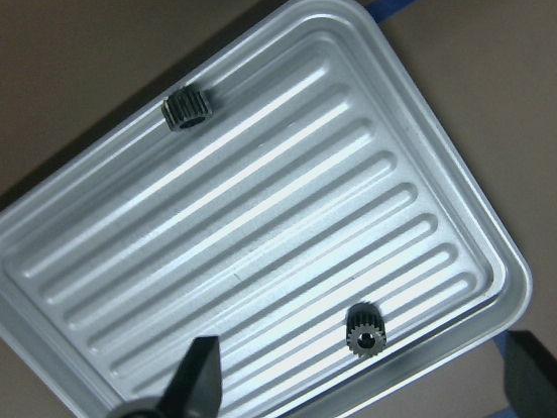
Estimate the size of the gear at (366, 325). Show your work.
Physical size ≈ 2.8 cm
Edge pixels: (366, 303), (366, 356)
Size in pixels = 356 - 303 = 53 px
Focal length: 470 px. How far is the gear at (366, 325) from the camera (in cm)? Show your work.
Distance from the camera = focal length * physical size / size in pixels = 470 * 2.8 / 53 = 24.8 cm
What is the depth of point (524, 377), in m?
0.131
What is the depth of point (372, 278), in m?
0.254
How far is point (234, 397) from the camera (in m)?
0.275
